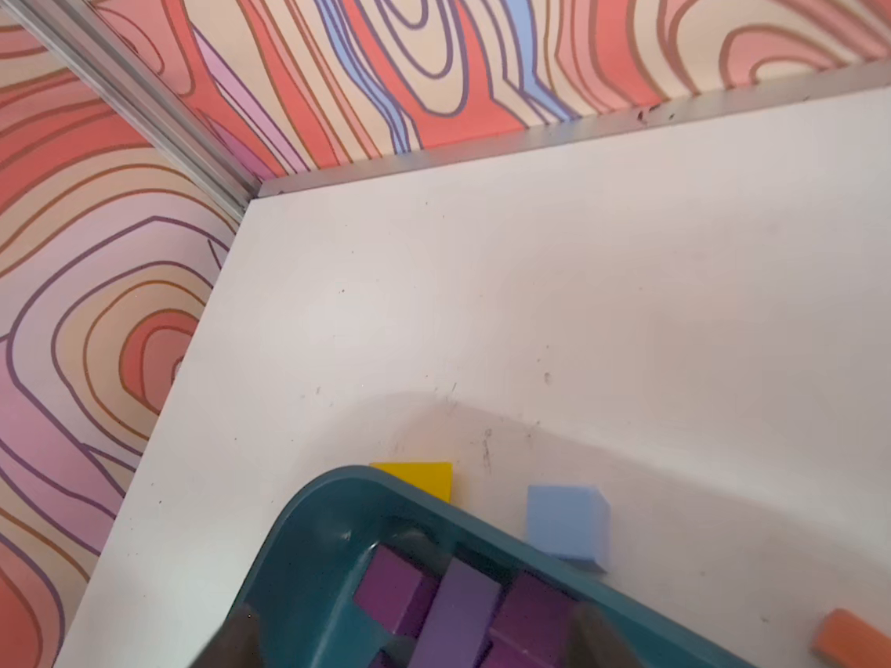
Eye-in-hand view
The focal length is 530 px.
To reach the purple brick seen at [454, 637], which vertical direction in the picture must the blue cube seen at [569, 509] travel?
Answer:
Down.
Quick one: in the image, is the blue cube seen at [569, 509] right of the purple cube seen at [396, 590] or left of it?
Answer:
Right.
gripper left or right of the purple brick seen at [454, 637]?
Answer:
Left.
If we drive the gripper forward 6.5 cm, do the fingertips stop short of the point where they'd be even with the blue cube seen at [569, 509]?
Answer:
Yes.
